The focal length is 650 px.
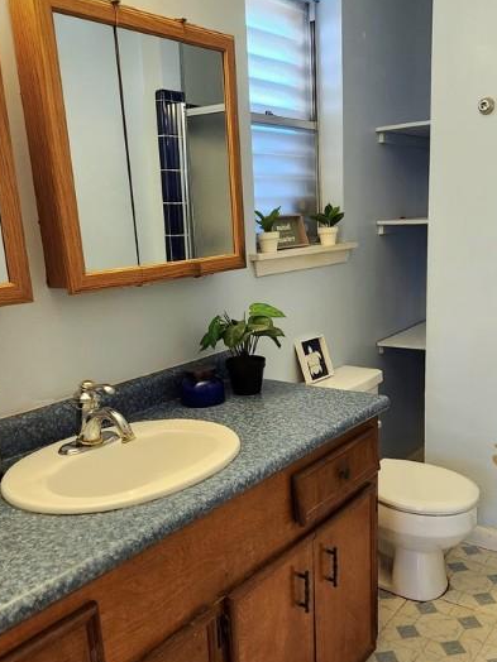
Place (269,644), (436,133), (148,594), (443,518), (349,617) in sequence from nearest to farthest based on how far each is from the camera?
(148,594) → (269,644) → (349,617) → (443,518) → (436,133)

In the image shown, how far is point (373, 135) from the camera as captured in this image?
2.82 m

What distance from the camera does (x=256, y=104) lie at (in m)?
2.37

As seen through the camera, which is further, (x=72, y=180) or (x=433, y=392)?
(x=433, y=392)

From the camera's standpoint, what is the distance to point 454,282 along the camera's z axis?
2497 millimetres

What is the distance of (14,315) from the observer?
1487mm

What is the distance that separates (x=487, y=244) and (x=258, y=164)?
35.0 inches

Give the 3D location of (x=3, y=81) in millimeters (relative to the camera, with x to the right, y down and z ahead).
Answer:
(-505, -513, 1418)

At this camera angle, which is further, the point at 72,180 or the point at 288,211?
the point at 288,211

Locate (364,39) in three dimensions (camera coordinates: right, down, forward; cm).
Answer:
(47, -118, 270)

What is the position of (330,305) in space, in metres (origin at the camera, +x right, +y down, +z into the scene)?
(0.33, -0.10, 2.61)

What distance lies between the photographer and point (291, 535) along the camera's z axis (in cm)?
147

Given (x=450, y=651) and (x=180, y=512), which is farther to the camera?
(x=450, y=651)

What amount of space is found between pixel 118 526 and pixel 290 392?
853 mm

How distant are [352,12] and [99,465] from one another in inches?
81.4

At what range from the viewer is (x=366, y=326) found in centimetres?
287

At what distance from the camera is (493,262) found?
238 cm

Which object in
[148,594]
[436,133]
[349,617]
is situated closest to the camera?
[148,594]

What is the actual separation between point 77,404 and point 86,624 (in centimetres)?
58

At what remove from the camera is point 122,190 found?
5.36 feet

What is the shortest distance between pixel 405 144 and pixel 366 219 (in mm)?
511

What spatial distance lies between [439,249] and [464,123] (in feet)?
1.51

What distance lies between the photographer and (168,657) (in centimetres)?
115
